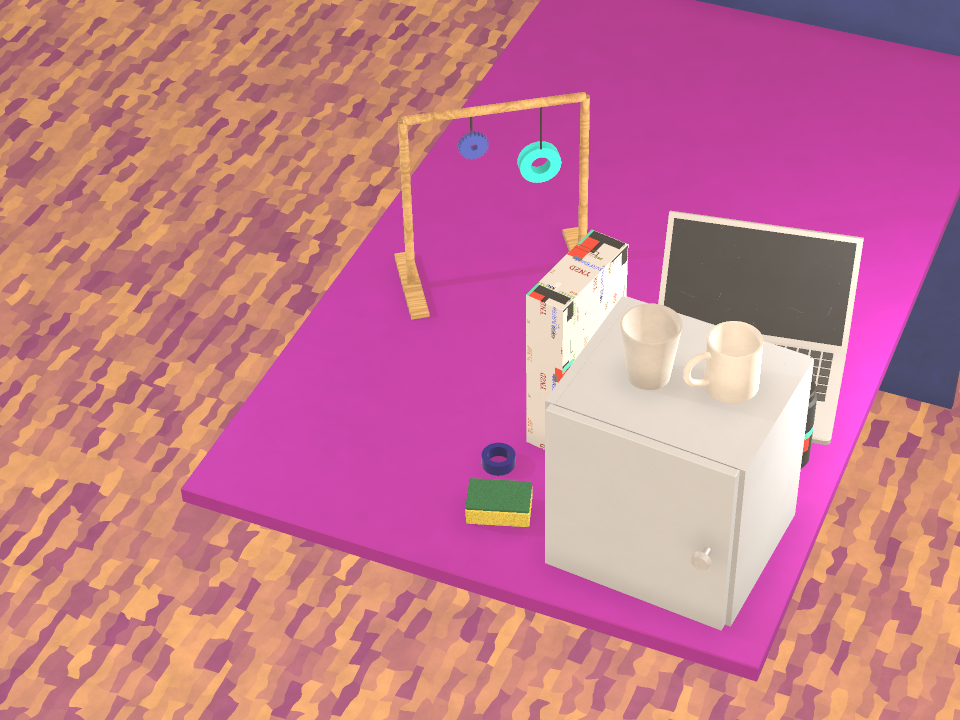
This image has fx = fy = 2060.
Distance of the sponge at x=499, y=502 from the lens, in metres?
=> Approximately 2.96 m.
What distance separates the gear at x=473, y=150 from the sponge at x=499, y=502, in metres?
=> Approximately 0.58 m.
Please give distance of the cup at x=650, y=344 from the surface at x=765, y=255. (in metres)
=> Approximately 0.60 m.
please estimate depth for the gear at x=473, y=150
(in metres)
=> Approximately 3.19 m.
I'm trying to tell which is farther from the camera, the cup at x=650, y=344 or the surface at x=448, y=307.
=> The surface at x=448, y=307.
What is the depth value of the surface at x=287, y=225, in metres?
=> Approximately 4.88 m.
